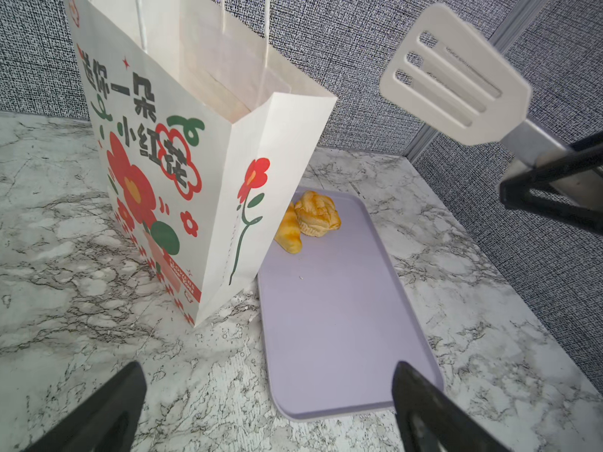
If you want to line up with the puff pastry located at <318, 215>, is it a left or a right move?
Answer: right
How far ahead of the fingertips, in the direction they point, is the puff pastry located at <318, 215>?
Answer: approximately 35.5 cm
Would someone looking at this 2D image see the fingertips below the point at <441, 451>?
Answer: no
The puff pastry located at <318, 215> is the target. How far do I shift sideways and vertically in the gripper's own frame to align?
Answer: right: 9.9 cm, down: 9.0 cm
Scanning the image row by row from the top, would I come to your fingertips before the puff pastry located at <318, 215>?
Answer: no
